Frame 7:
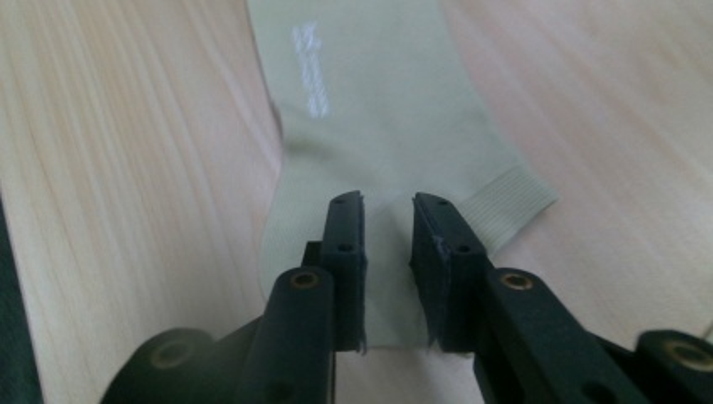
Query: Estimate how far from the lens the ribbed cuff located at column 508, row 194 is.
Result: About 13.2 cm
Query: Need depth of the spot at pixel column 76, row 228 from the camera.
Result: About 12.4 cm
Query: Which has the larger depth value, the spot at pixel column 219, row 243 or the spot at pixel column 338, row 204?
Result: The spot at pixel column 219, row 243
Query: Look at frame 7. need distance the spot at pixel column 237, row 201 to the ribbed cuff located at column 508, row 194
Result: About 9.6 cm
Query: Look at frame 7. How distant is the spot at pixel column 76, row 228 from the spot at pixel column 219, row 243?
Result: About 5.1 cm
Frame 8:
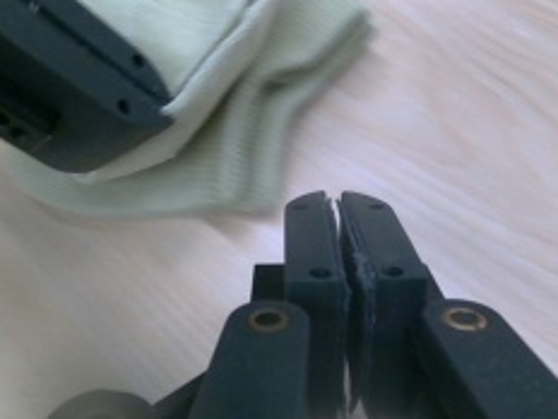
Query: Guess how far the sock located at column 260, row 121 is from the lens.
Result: About 13.7 cm
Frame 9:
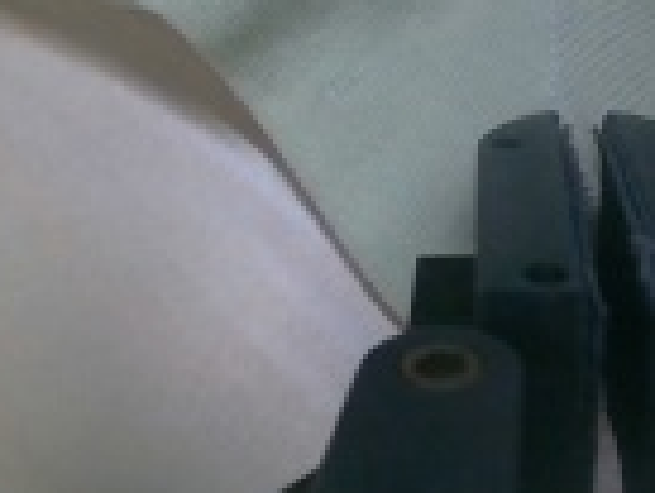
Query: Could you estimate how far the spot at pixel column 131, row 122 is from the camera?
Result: About 12.4 cm
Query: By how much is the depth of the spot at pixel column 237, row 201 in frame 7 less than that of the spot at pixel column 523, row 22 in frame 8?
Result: 2.1 cm
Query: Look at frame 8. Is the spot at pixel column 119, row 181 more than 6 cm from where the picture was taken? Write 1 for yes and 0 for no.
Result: 1
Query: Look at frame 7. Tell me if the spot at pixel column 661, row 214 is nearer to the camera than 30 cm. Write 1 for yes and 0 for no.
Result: 1
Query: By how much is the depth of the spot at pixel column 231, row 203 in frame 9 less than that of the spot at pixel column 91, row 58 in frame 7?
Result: 2.8 cm
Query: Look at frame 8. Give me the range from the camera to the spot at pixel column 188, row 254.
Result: About 12.7 cm
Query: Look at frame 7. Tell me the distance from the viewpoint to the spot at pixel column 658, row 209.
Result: About 13.3 cm
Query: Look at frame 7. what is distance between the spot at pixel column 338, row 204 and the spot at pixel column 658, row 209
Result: About 12.3 cm
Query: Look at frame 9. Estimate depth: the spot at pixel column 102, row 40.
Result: About 12.7 cm
